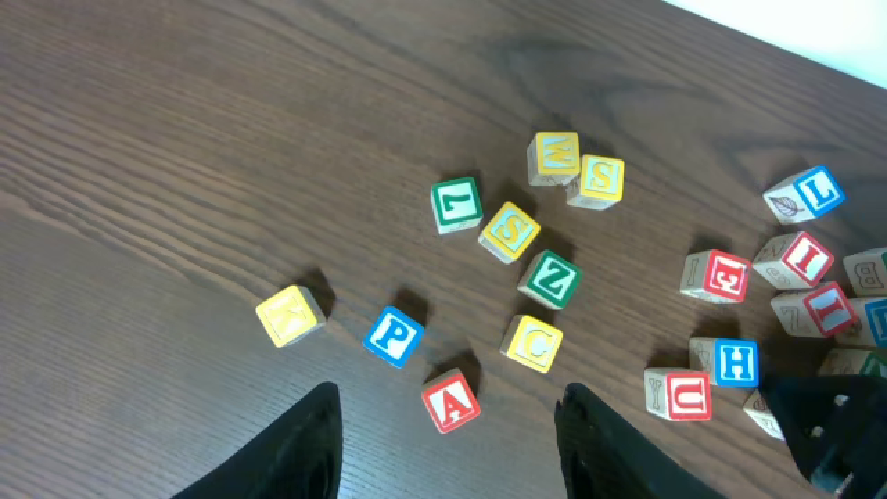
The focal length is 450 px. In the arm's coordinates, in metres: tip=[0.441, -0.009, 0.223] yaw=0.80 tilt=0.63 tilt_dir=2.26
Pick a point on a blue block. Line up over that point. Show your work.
Blue block: at (392, 340)
Spot straight below the gripper: (420, 351)
Offset right in the picture ~ -0.018 m
Offset up in the picture ~ 0.009 m
Picture right, in the arm's axes = (cos(yaw), sin(yaw)) = (cos(0.80), sin(0.80)) = (0.697, 0.717)
Picture up, in the arm's axes = (-sin(yaw), cos(yaw)) = (-0.717, 0.697)
Move = offset right * picture right + offset up * picture up = -0.018 * (0.697, 0.717) + 0.009 * (-0.717, 0.697) = (-0.019, -0.007) m
Goal = tip + move = (0.441, -0.009) + (-0.019, -0.007) = (0.422, -0.016) m
Length of the move = sqrt((-0.019)**2 + (-0.007)**2) = 0.02025 m
Lined up before the move (within 0.02 m)? 0.02025 >= 0.02, so no
